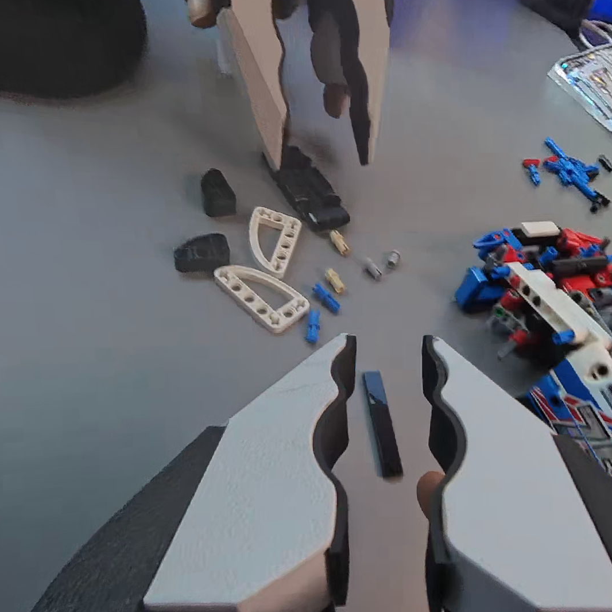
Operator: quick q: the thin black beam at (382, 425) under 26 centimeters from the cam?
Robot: Yes.
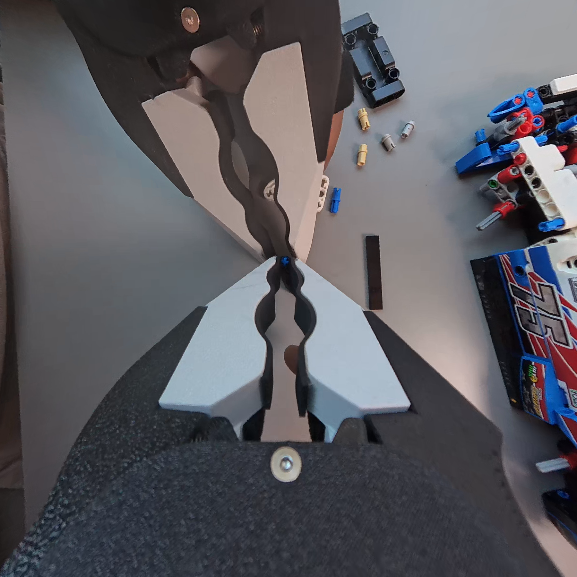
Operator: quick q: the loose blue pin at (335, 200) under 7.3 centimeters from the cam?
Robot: No.
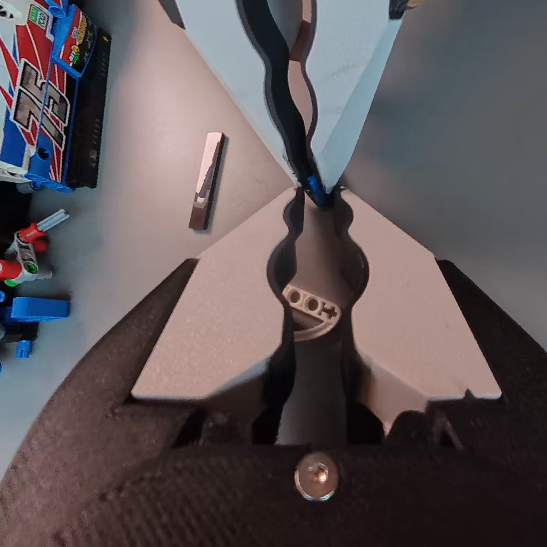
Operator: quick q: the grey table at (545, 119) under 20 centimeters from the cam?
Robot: Yes.
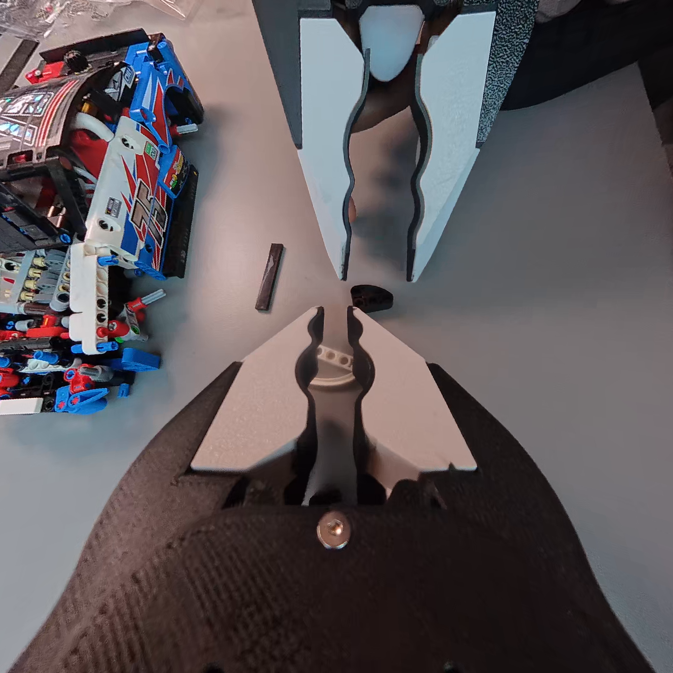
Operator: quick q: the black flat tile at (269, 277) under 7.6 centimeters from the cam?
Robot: No.
